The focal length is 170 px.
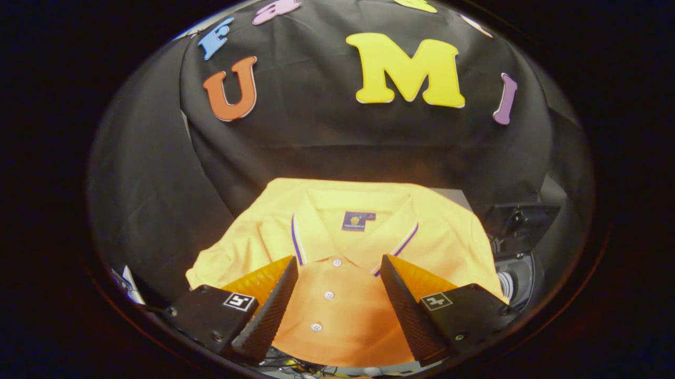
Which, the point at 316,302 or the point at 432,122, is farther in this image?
the point at 432,122

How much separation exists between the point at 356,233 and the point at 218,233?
0.91 meters

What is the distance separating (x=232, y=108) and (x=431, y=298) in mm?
764

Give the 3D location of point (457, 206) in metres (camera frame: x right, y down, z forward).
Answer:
(0.190, 0.030, 0.221)

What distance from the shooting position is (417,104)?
1.383 ft

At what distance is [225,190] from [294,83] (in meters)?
0.68

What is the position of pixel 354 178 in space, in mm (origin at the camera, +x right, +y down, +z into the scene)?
(68, -50, 665)

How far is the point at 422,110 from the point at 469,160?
0.34 metres

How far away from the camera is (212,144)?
1.965ft

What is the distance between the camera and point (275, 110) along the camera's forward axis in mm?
494

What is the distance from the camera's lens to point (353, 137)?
543mm

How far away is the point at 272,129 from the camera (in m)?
0.55

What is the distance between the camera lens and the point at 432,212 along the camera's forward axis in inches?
8.62

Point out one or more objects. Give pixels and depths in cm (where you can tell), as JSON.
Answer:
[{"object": "small dark blue label", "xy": [359, 220]}, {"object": "small square black-and-white marker", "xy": [240, 301], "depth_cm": 5.8}, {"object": "black cloth wall", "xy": [316, 142], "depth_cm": 56.9}]

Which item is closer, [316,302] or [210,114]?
[316,302]

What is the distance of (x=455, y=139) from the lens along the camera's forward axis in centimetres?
49.0

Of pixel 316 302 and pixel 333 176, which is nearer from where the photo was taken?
pixel 316 302

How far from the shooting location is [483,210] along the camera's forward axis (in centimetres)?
70.1
